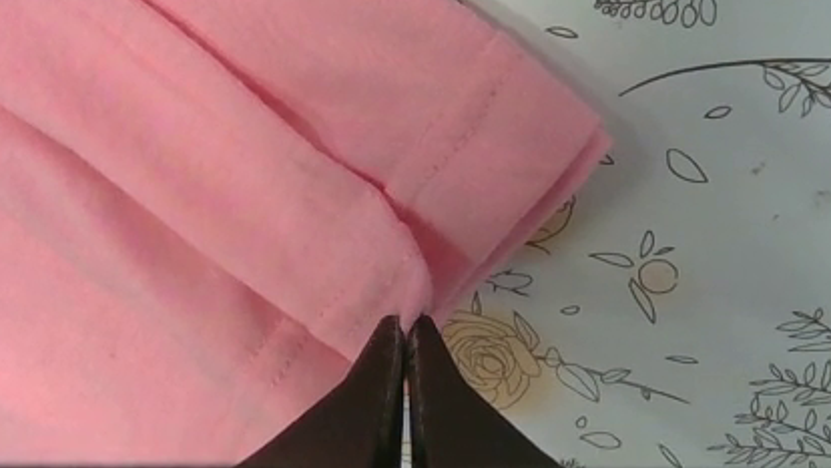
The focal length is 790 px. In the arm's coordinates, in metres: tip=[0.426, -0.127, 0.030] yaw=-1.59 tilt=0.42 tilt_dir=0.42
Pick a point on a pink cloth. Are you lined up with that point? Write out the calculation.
Pink cloth: pixel (127, 133)
Spot straight below the gripper: (411, 308)
Error right in the picture ≈ -0.059 m
Error up in the picture ≈ 0.030 m
Picture right, in the arm's axes = (cos(yaw), sin(yaw)) = (cos(-1.59), sin(-1.59)) = (-0.019, -1.000)
Picture up, in the arm's axes = (-sin(yaw), cos(yaw)) = (1.000, -0.019)
Move = error right × picture right + error up × picture up = -0.059 × (-0.019, -1.000) + 0.030 × (1.000, -0.019) = (0.031, 0.058) m
Target = tip + move = (0.426, -0.127) + (0.031, 0.058) = (0.457, -0.069) m
Length of the move = √(0.031² + 0.058²) = 0.066 m
Lined up (within 0.02 m)? 0.066 ≥ 0.02, so no
